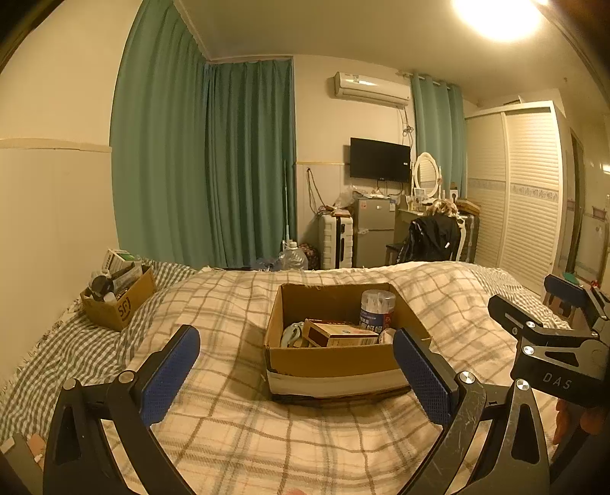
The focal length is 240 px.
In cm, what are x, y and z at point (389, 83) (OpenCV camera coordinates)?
(103.5, -195.8, 189.7)

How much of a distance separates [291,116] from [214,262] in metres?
1.790

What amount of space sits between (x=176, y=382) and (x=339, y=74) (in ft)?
8.982

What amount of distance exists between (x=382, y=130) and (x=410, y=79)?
3.087 feet

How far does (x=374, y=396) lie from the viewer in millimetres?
287

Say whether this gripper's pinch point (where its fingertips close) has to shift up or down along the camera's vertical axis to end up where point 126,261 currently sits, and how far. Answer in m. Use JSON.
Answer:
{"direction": "up", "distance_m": 0.033}

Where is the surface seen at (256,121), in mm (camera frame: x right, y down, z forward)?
(-415, -1471, 2141)

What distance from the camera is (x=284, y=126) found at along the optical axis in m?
2.193

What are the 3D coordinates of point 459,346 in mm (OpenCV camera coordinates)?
(273, 144, 302)

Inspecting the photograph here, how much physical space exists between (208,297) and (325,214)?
1.826 metres

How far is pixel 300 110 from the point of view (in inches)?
84.10

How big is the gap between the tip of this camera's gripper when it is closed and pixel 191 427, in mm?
178

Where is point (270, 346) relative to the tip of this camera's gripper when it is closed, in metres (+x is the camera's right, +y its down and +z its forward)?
(-0.032, 0.075, 0.152)

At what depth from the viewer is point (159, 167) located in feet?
3.914

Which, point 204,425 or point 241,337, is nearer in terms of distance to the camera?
point 204,425

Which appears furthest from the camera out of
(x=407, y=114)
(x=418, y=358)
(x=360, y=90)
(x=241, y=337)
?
(x=407, y=114)

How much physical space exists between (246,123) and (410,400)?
8.488 ft

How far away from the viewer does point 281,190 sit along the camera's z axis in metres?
2.406

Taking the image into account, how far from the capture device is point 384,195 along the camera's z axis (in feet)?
7.747

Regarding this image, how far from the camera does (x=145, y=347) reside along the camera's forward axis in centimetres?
32.4

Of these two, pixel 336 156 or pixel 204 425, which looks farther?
pixel 336 156

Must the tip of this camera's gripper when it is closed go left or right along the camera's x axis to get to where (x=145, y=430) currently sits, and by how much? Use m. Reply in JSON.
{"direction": "left", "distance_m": 0.041}

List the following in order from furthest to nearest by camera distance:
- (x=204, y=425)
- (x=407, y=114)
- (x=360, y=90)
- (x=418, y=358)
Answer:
1. (x=407, y=114)
2. (x=360, y=90)
3. (x=204, y=425)
4. (x=418, y=358)

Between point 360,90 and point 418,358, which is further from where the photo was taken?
point 360,90

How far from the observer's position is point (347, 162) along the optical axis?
2307 millimetres

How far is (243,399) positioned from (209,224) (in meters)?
2.362

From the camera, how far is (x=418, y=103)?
81.21 inches
